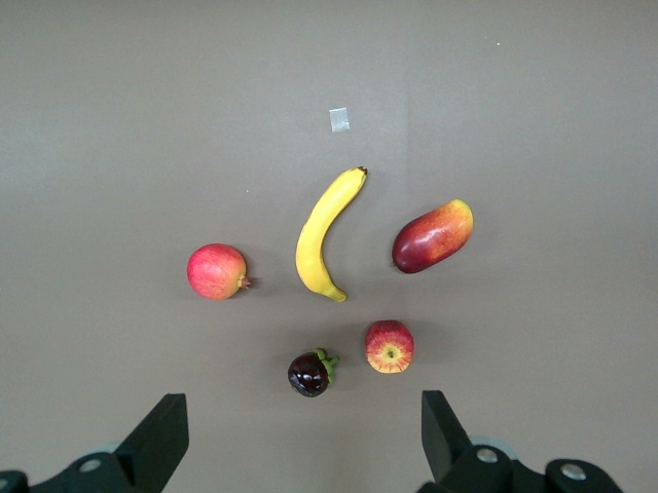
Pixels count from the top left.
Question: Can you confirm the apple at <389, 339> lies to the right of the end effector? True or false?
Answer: true

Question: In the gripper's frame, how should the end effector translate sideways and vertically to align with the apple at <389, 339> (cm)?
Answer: Move the gripper 8.4 centimetres right and 8.5 centimetres down.

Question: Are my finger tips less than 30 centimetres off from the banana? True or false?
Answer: false

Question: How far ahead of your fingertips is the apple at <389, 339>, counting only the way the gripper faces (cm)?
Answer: It's 35.3 centimetres.

